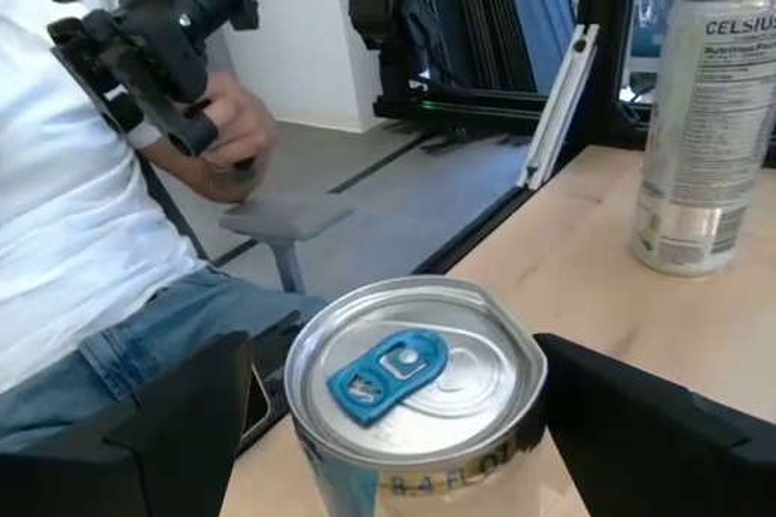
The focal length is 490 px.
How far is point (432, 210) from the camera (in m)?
1.932
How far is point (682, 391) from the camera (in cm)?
7.6
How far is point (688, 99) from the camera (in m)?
0.246
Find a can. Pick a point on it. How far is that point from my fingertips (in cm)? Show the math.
Where the fingertips would meet: at (403, 352), depth ≈ 10.9 cm
Can: at (425, 459), depth ≈ 8.2 cm
Forward = object depth - fingertip depth = 8.2 - 10.9 = -2.7 cm
Right of the fingertips ≈ 0.1 cm
Down from the fingertips ≈ 1.4 cm
Total distance = √(forward² + right² + down²) = √((-2.7)² + 0.1² + 1.4²) = 3.0 cm
